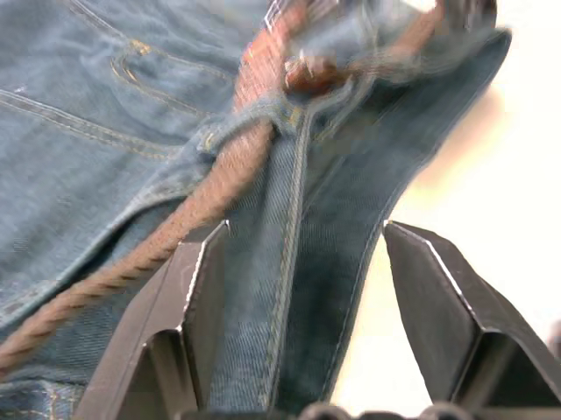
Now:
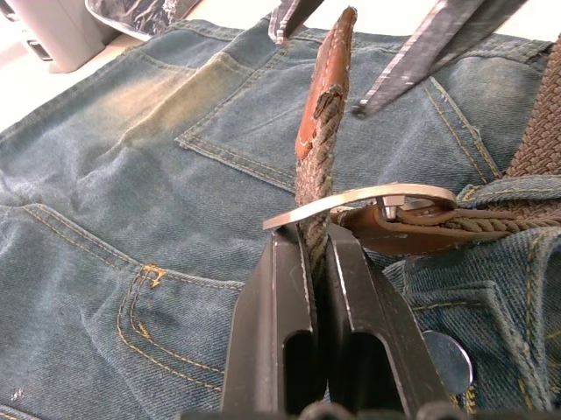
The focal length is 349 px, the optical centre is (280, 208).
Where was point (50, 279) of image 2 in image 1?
[48, 30]
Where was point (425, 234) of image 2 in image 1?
moved
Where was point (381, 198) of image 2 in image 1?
moved
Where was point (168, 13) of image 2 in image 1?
out of view
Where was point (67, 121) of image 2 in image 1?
out of view
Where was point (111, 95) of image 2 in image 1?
out of view
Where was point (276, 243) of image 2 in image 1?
moved
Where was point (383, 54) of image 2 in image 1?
out of view
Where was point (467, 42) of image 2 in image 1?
out of view
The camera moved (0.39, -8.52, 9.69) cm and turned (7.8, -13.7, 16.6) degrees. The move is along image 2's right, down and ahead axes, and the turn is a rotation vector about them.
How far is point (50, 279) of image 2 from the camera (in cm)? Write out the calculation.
In image 1: (48, 30)
Lens distortion: small
Without the rotation = (48, 30) rotated by (-7.8, 13.7, -16.6) degrees = (133, 153)
Parallax in y = 153 - 279 = -126 px
Pixels from centre = 153 - 208 = -55 px
Depth = (focal length × move down - pixels from centre × move ahead) / parallax = (349 × (-8.52) - (-55) × 9.69) / (-126) = (-2973.48 - (-532.95)) / (-126) = -2440.53 / (-126) = 19.4 cm
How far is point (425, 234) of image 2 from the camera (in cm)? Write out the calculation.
In image 1: it moved, so can't triangulate
Depth ≈ 8.5 cm
